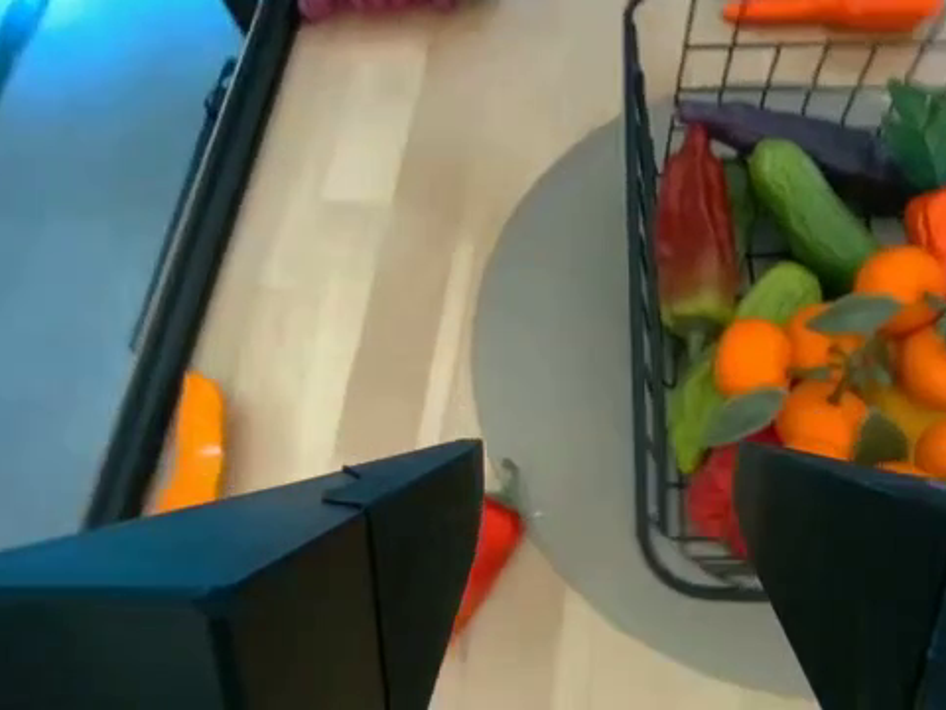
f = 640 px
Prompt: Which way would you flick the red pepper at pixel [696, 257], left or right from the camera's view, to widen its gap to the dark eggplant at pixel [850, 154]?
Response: left

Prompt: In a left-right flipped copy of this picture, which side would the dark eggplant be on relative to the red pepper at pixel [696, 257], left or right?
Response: left

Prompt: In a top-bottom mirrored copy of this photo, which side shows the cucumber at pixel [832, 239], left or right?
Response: right

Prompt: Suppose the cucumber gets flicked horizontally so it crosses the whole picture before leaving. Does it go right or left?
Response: left

